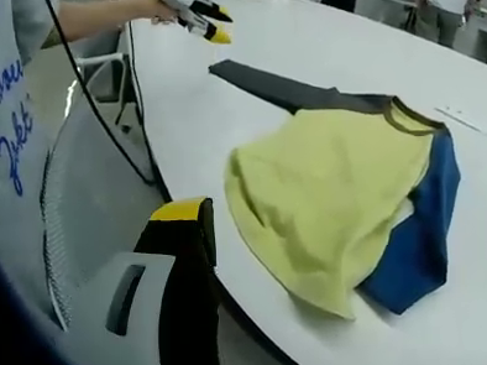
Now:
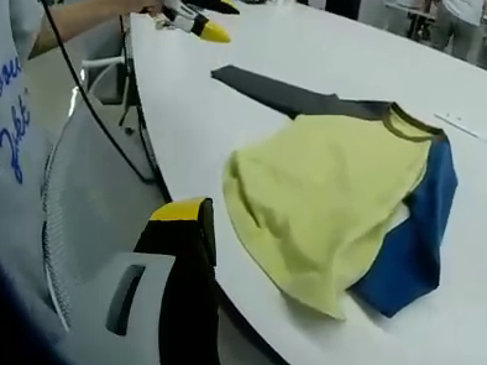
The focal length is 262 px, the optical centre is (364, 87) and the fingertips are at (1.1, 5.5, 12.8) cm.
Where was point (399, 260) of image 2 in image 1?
[406, 256]
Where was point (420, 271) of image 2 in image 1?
[427, 267]
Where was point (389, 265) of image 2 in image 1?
[396, 261]
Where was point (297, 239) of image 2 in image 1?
[302, 237]
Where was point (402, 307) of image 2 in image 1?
[412, 304]
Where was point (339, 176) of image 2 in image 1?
[342, 171]
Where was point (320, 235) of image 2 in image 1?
[326, 233]
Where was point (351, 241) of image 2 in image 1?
[358, 239]
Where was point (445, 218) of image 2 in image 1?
[450, 213]
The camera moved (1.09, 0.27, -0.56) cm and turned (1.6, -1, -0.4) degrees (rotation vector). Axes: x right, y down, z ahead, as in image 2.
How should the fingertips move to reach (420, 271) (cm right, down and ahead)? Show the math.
In image 1: (427, 267)
Lens distortion: too large to triangulate
Depth by eye ≈ 24.4 cm
Right of the camera ≈ 6.6 cm
Down from the camera ≈ 21.4 cm
Offset = (right, down, depth) - fingertips = (6.6, 21.4, 24.4) - (1.1, 5.5, 12.8) = (5.5, 15.9, 11.6) cm
Between the fingers? no
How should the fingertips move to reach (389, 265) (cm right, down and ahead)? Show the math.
In image 1: (396, 261)
Lens distortion: too large to triangulate
Depth by eye ≈ 25.5 cm
Right of the camera ≈ 3.0 cm
Down from the camera ≈ 20.9 cm
Offset = (right, down, depth) - fingertips = (3.0, 20.9, 25.5) - (1.1, 5.5, 12.8) = (1.9, 15.4, 12.7) cm
Between the fingers? no
